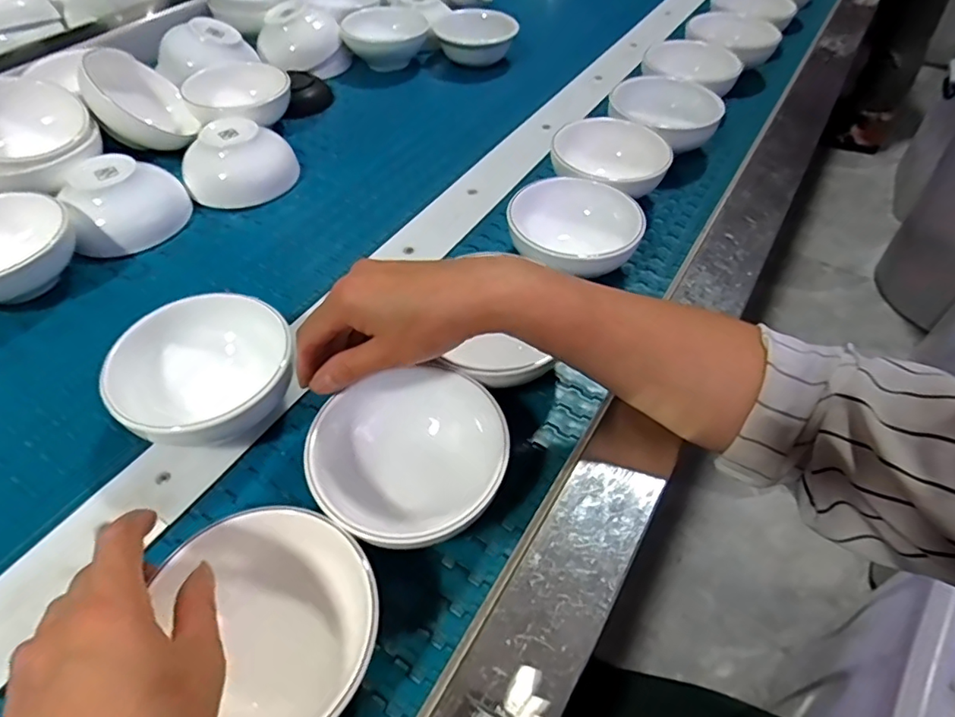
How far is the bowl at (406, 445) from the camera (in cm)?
34.3
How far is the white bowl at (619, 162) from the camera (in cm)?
55.6
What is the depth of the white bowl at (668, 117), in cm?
61.6
